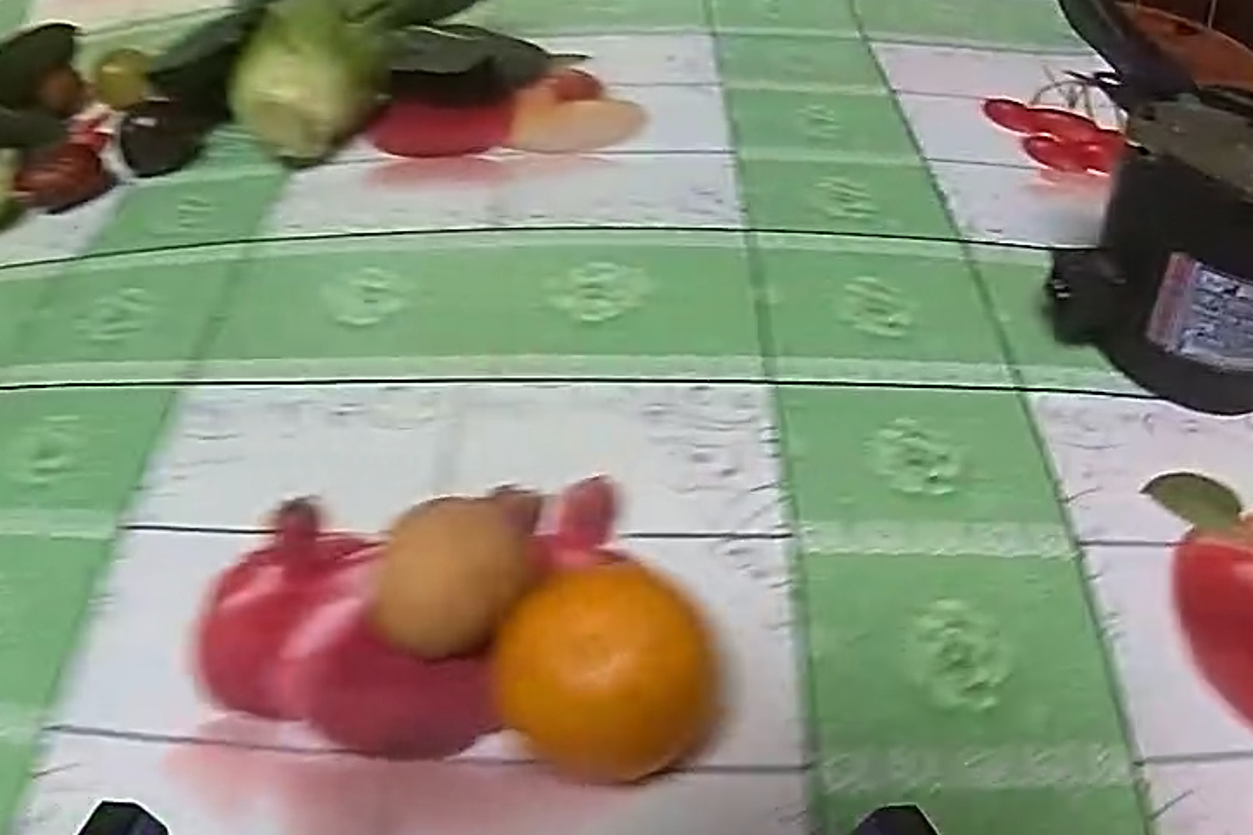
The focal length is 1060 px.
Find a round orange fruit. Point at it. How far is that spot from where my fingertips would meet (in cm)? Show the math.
Where the fingertips would meet: pixel (512, 828), depth ≈ 12.9 cm
Round orange fruit: pixel (604, 659), depth ≈ 15.0 cm
Forward = object depth - fingertip depth = 15.0 - 12.9 = 2.1 cm
Right of the fingertips ≈ 1.3 cm
Down from the fingertips ≈ -1.9 cm
Straight-line distance = √(forward² + right² + down²) = √(2.1² + 1.3² + (-1.9)²) = 3.1 cm
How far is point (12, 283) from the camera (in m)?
0.29
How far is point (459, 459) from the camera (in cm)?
21.9
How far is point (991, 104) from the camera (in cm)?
31.4
